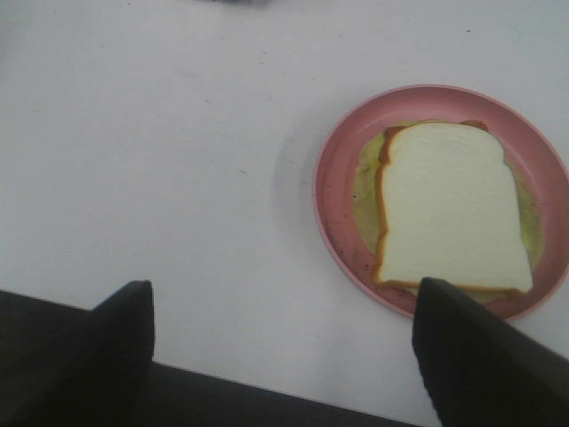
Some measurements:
- which way to nudge the arm for the pink plate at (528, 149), left or right
- Right.
- From the tips of the fingers, how far forward along the approach axis is the pink plate? No need to be exact.
- 0.27 m.
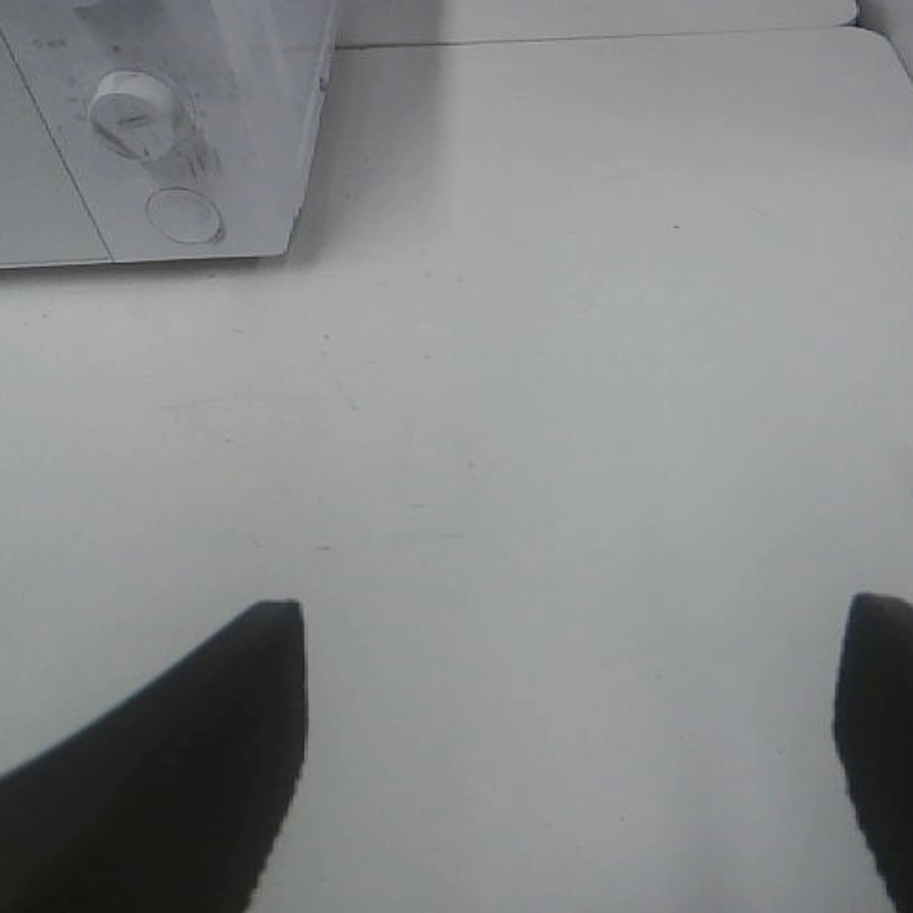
- which way to nudge the arm for the round button at (181, 213), left or right
- Left.
- From the tips of the fingers, how far forward along the approach axis is the microwave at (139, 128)? No need to be exact.
- 0.35 m.
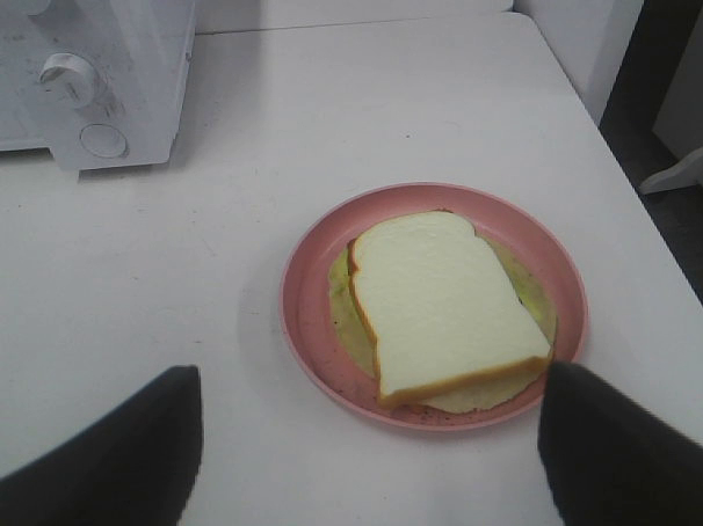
- which way to nudge the arm for the round button at (101, 139), left or right
- Left.
- From the tips of the fingers, how far forward along the approach axis is the pink plate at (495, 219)? No need to be exact.
- 0.34 m.
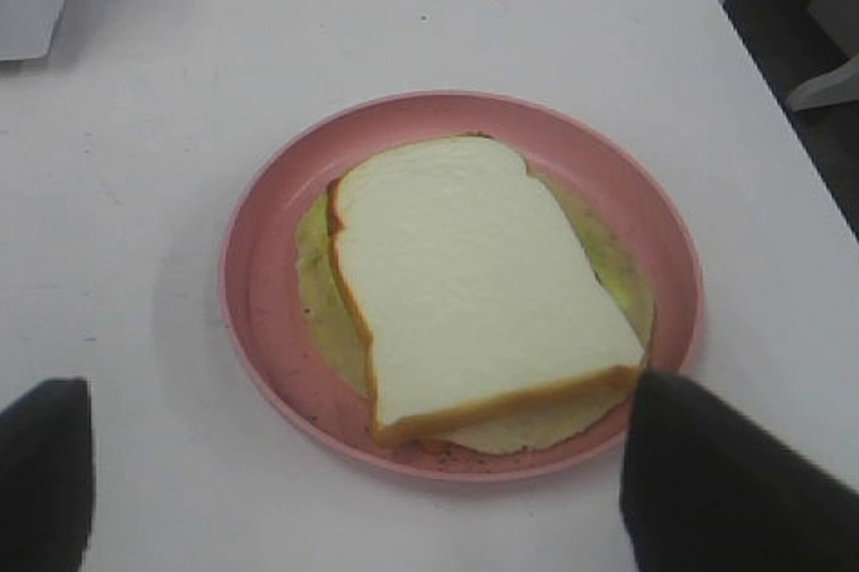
- which way to nudge the arm for the pink plate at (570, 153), left or right
- Right.
- From the tips of the fingers, how far forward along the approach axis is the pink plate? No need to be exact.
- 0.33 m.
